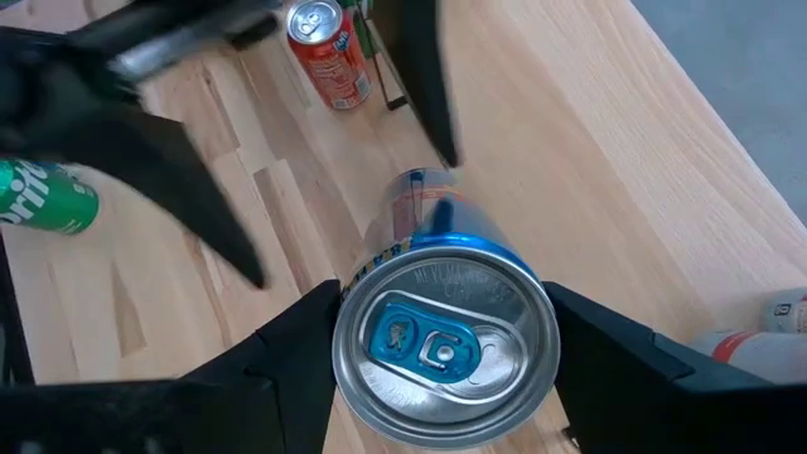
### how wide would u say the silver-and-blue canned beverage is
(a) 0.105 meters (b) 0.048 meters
(b) 0.048 meters

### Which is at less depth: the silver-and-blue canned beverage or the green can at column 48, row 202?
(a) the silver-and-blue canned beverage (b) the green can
(a) the silver-and-blue canned beverage

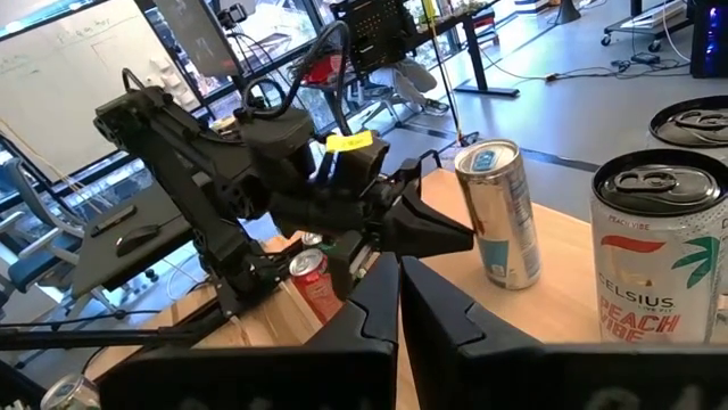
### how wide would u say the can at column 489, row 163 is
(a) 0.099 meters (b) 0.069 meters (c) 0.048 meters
(c) 0.048 meters

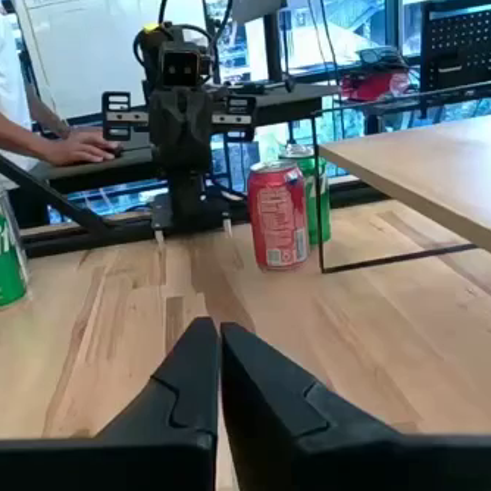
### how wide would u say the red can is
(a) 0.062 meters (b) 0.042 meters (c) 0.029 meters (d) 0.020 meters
(a) 0.062 meters

